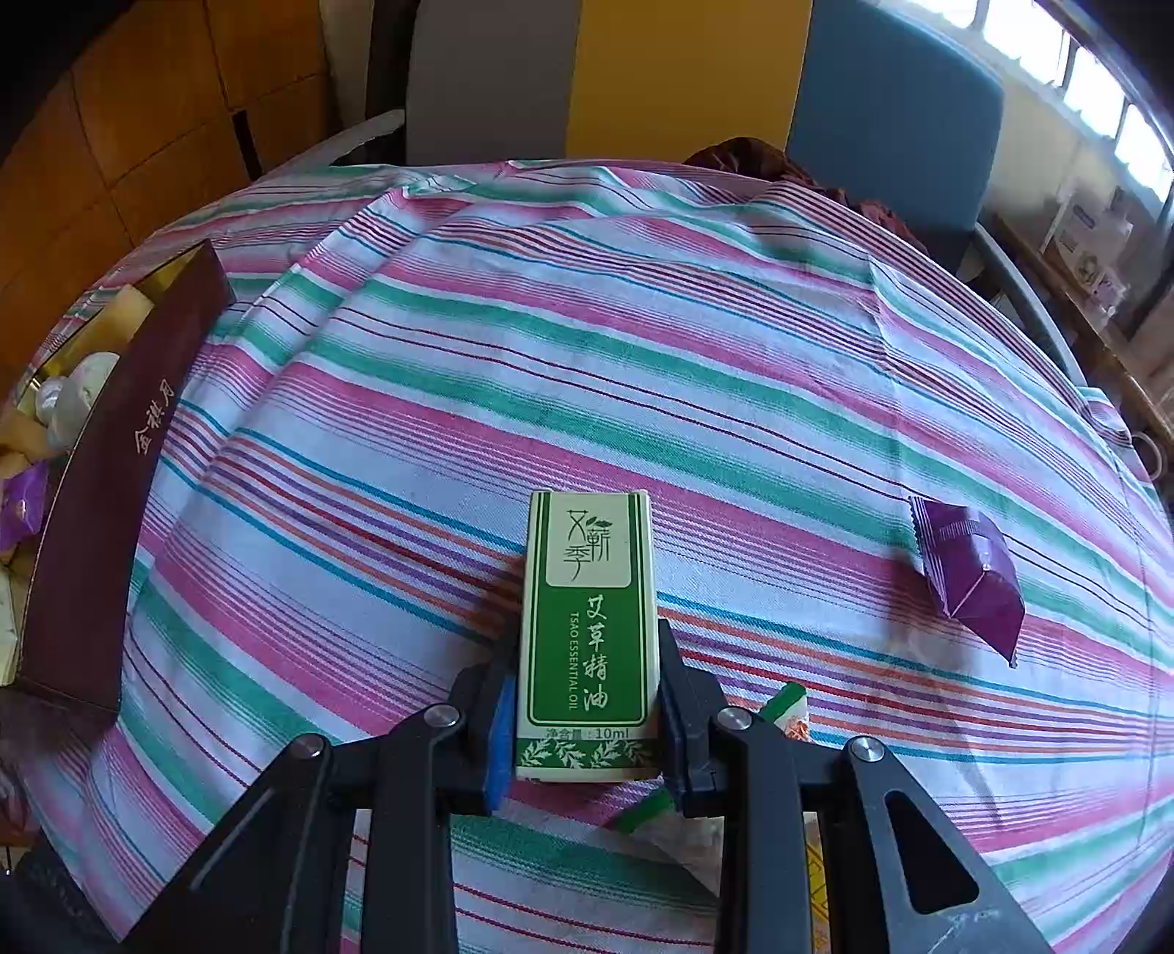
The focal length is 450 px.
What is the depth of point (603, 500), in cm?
11.5
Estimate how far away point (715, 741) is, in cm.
7.4
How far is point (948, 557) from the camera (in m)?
0.117
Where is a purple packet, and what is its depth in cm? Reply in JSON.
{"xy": [955, 564], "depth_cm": 11.3}
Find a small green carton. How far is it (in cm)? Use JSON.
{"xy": [588, 671], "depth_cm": 9.3}
